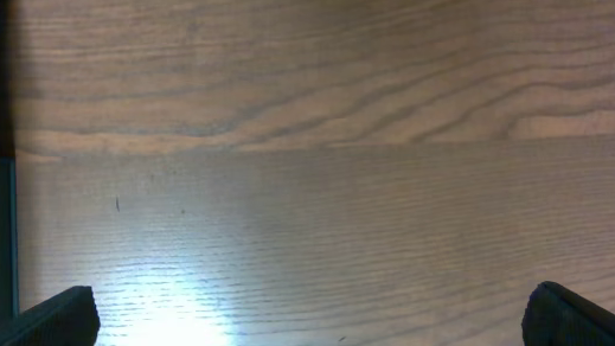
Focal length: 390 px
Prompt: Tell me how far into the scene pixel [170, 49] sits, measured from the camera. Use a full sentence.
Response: The distance between the camera and pixel [170, 49] comes out to 29.8 cm.

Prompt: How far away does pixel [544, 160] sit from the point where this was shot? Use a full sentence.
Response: The camera sees pixel [544, 160] at a depth of 32.8 cm.

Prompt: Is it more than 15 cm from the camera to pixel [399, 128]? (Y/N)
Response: Y.

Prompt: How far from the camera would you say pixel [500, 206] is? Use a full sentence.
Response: The distance between the camera and pixel [500, 206] comes out to 32.6 cm.

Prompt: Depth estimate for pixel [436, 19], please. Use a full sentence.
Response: The z-distance from the camera to pixel [436, 19] is 31.6 cm.

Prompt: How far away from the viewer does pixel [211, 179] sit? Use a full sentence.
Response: Pixel [211, 179] appears at a camera distance of 30.5 cm.

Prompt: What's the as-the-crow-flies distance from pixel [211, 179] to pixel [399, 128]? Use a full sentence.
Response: The vector from pixel [211, 179] to pixel [399, 128] has a length of 15.7 cm.

